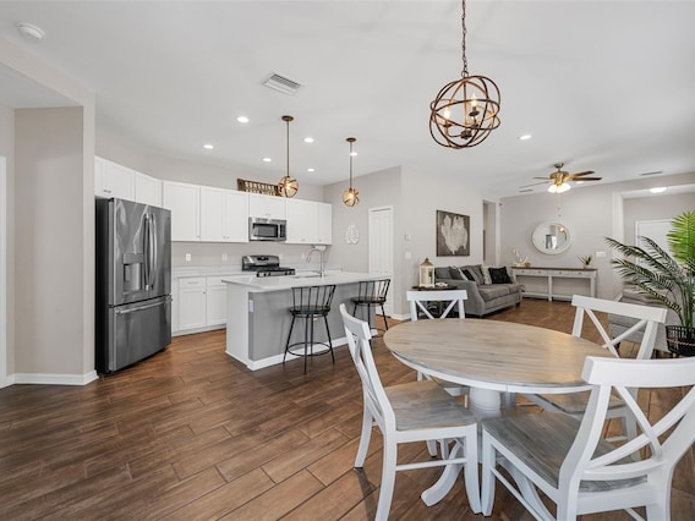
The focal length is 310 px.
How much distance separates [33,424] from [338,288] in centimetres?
291

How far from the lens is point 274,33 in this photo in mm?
2178

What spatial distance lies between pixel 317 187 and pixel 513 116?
4.14 metres

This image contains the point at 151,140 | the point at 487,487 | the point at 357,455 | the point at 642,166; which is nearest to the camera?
the point at 487,487

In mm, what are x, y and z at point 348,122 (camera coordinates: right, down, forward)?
(-2, -1618, 3675)

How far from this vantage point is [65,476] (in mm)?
1661

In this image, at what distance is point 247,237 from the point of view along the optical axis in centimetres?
540

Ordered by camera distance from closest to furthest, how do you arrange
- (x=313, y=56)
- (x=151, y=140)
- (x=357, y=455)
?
(x=357, y=455), (x=313, y=56), (x=151, y=140)

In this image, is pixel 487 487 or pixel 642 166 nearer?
pixel 487 487

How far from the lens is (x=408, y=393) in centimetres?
171

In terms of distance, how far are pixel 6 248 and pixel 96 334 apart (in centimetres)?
106

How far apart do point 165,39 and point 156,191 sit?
101 inches

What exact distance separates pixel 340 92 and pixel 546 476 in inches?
122

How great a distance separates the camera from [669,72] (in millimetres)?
2737

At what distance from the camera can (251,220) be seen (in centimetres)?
542

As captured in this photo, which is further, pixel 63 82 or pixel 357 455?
pixel 63 82

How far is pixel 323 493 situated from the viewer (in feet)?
5.19

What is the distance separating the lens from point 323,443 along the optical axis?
2.00m

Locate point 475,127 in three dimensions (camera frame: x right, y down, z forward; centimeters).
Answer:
(72, -76, 180)

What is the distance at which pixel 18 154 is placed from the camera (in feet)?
9.05

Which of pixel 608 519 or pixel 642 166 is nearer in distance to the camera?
pixel 608 519

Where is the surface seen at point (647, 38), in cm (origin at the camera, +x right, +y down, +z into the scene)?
(214, -159, 230)

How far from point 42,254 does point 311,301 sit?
2595 mm
